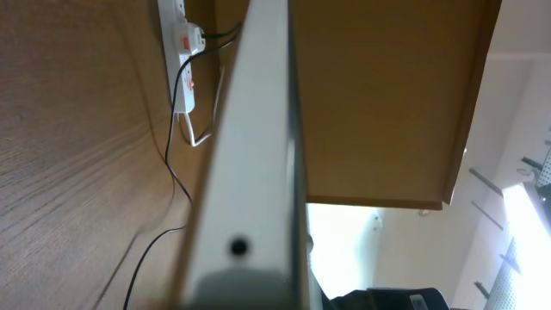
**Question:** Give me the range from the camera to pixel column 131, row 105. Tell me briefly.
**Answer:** It's about 36.5 cm away.

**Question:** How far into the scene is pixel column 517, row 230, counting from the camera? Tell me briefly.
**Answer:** About 181.3 cm from the camera.

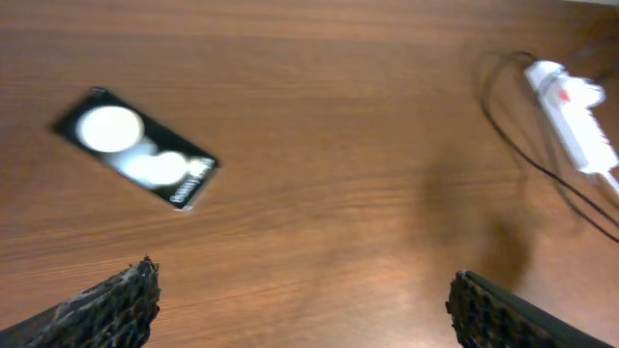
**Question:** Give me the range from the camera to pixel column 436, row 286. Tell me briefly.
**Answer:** It's about 37.0 cm away.

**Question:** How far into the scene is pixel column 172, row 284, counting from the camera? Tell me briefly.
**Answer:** About 30.3 cm from the camera.

